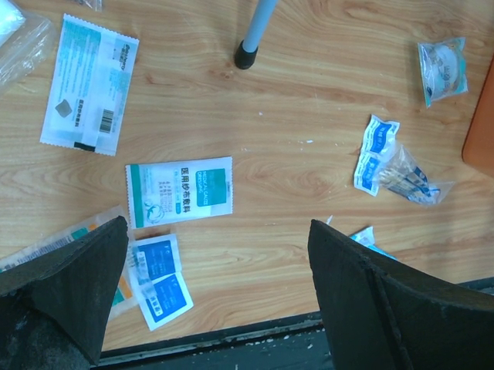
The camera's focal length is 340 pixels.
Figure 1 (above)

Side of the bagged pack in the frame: right.
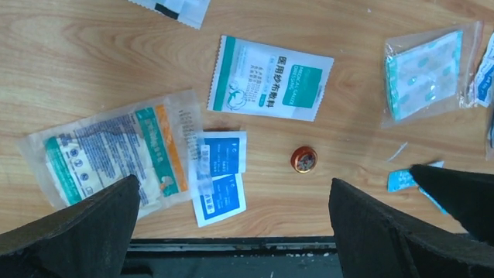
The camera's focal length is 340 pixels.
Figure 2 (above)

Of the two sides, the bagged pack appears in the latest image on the left.
